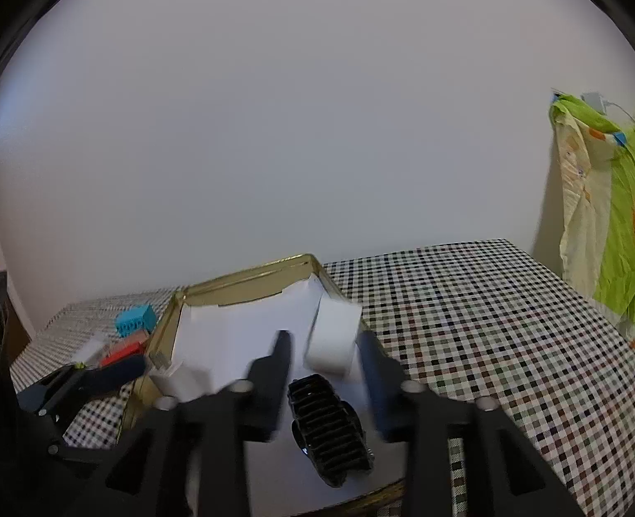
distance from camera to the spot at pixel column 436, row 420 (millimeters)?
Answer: Roughly 57 mm
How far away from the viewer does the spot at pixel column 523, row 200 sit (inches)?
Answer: Roughly 14.4 in
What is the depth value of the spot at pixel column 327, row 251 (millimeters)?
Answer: Roughly 434 mm
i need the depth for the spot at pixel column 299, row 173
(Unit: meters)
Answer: Roughly 0.380 m
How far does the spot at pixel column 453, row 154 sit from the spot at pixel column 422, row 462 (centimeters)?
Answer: Roughly 41.9 cm
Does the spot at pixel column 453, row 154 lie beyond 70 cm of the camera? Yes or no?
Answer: No
